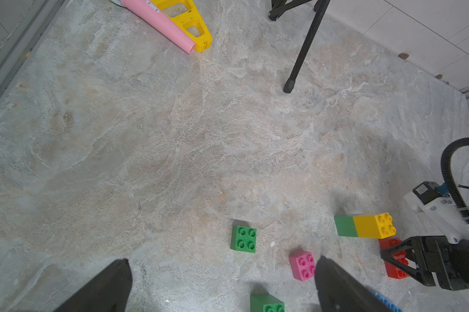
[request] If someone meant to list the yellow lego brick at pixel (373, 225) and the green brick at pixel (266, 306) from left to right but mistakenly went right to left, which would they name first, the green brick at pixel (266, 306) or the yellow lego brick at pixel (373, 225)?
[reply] the yellow lego brick
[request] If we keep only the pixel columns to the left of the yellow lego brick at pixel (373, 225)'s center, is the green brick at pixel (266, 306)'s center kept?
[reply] yes
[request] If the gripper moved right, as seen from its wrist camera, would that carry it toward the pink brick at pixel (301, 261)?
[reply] yes
